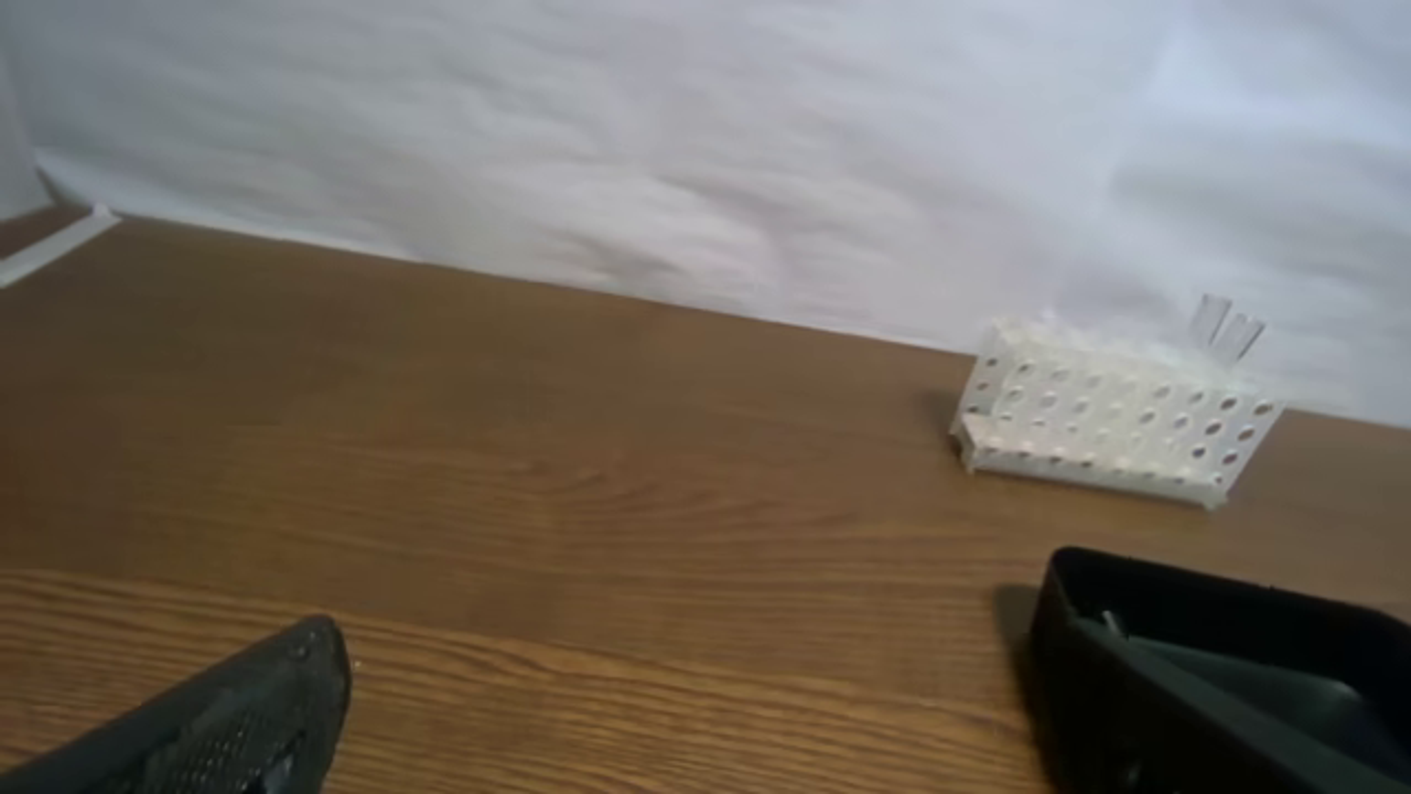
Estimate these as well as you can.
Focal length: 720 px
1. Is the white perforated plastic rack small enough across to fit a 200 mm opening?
yes
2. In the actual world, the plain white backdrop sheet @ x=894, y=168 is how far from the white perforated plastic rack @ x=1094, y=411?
approximately 249 mm
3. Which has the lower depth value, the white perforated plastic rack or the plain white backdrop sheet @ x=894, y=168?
the white perforated plastic rack
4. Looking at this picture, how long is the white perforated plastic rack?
approximately 191 mm
